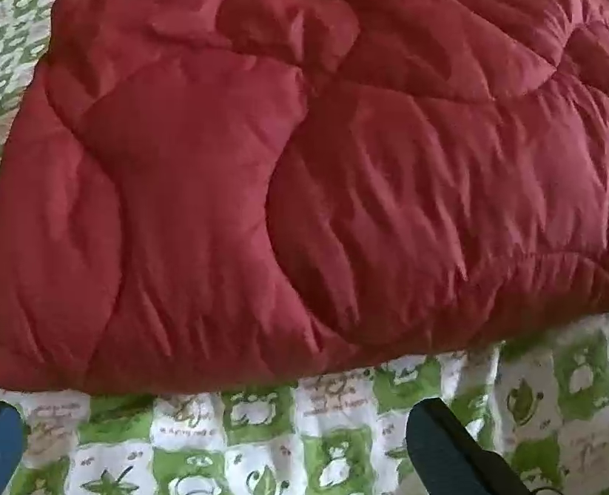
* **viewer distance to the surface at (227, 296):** 169 mm
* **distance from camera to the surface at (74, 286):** 171 mm
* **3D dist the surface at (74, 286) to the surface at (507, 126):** 198 mm
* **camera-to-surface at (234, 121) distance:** 198 mm
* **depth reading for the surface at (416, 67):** 203 mm
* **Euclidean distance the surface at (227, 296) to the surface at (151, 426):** 90 mm
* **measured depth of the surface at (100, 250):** 176 mm
